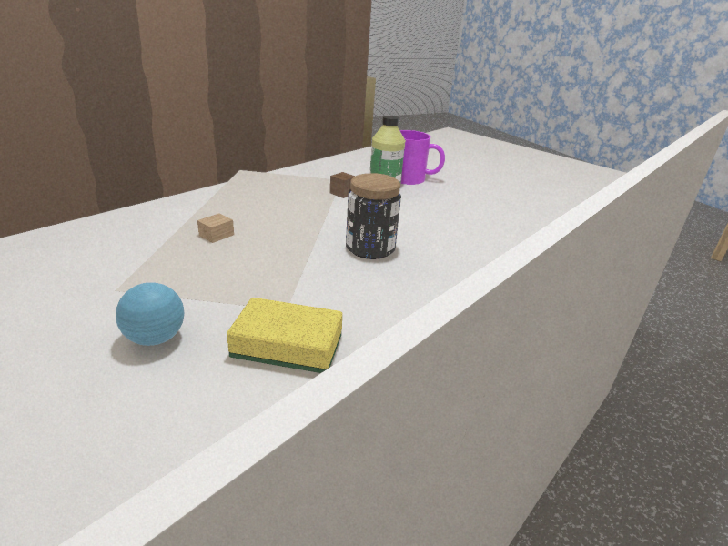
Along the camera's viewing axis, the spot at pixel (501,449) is 55.7 cm out.
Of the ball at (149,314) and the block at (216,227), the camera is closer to the ball.
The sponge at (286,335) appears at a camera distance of 49.0 cm.
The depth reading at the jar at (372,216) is 66.9 cm.
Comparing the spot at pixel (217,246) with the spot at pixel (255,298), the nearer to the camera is the spot at pixel (255,298).
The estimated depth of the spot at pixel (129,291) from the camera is 48.7 cm.
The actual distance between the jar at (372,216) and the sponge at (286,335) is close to 24.7 cm.
